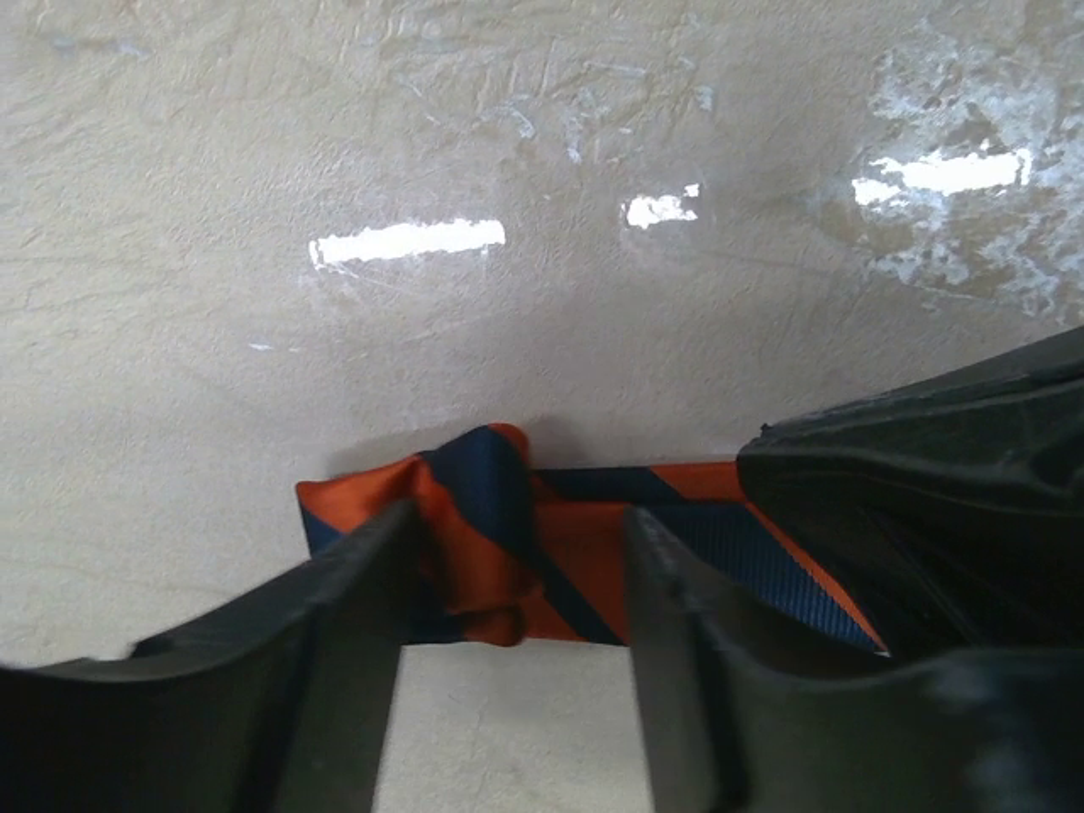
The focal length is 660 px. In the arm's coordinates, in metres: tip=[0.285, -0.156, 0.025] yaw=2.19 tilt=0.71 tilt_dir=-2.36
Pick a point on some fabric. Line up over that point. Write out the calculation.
Fabric: pixel (525, 558)
Spot straight below the gripper: (516, 521)
Gap right in the picture ≈ 0.005 m
Gap up in the picture ≈ -0.003 m
Picture right, in the arm's axes = (cos(yaw), sin(yaw)) = (cos(2.19), sin(2.19)) = (-0.580, 0.814)
Picture up, in the arm's axes = (-sin(yaw), cos(yaw)) = (-0.814, -0.580)
Move = gap right × picture right + gap up × picture up = 0.005 × (-0.580, 0.814) + (-0.003) × (-0.814, -0.580) = (0.000, 0.006) m
New position = tip + move = (0.285, -0.156) + (0.000, 0.006) = (0.285, -0.150) m
Length of the move = √(0.000² + 0.006²) = 0.006 m
Lined up before moving (within 0.02 m)? 0.006 < 0.02, so yes
